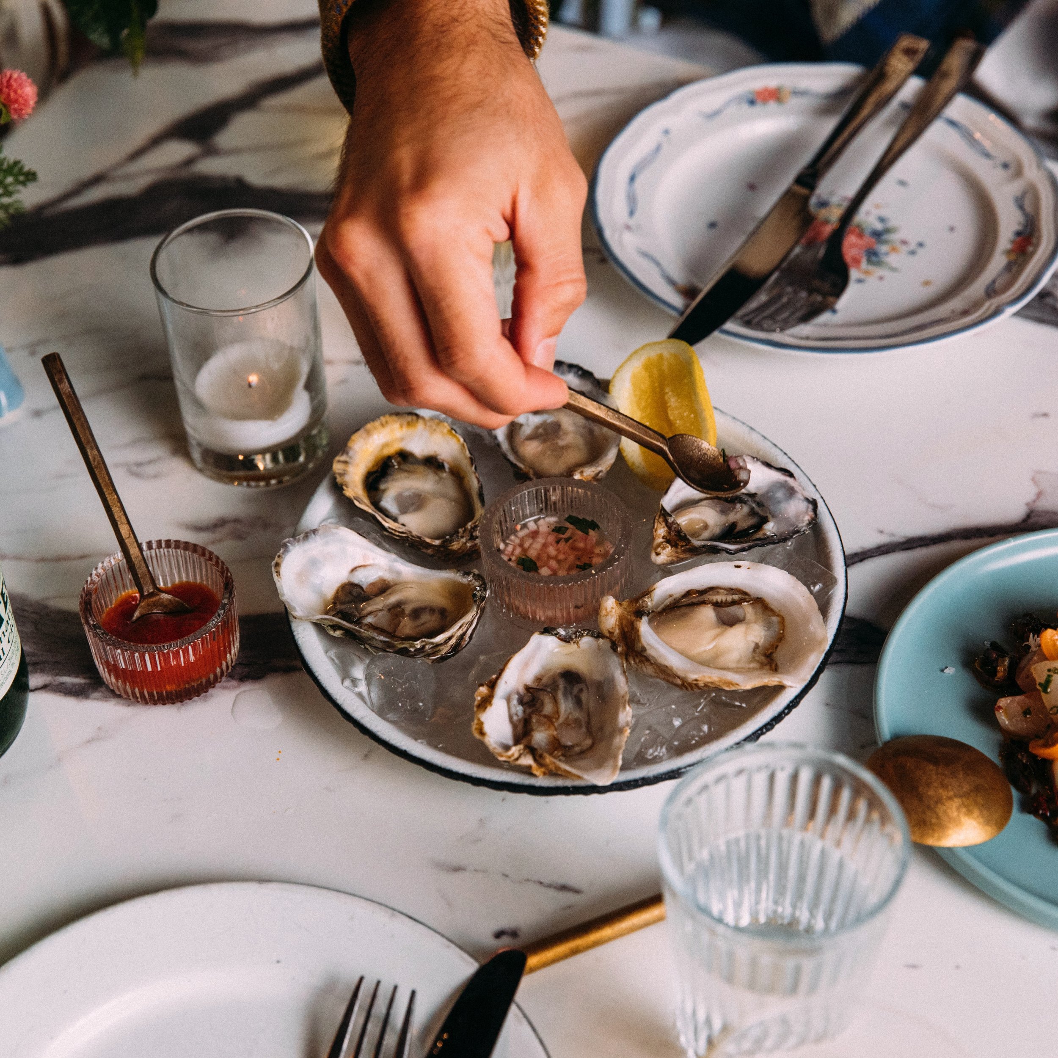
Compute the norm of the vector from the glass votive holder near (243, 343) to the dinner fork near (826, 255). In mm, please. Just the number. 311
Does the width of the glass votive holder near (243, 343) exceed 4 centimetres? Yes
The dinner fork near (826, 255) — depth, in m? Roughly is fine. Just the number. 0.85
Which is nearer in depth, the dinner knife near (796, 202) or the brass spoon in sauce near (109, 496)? brass spoon in sauce
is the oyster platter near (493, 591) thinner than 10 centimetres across No
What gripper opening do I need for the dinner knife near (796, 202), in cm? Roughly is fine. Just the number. 2
